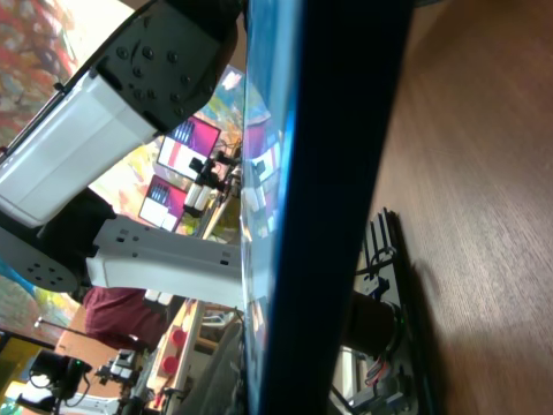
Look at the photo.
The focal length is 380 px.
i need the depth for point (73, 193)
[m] 0.291
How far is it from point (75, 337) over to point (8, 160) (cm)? 296.5
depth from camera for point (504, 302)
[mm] 348
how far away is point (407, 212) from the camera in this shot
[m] 0.547
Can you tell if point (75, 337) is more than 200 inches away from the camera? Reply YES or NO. NO
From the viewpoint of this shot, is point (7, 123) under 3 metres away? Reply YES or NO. YES
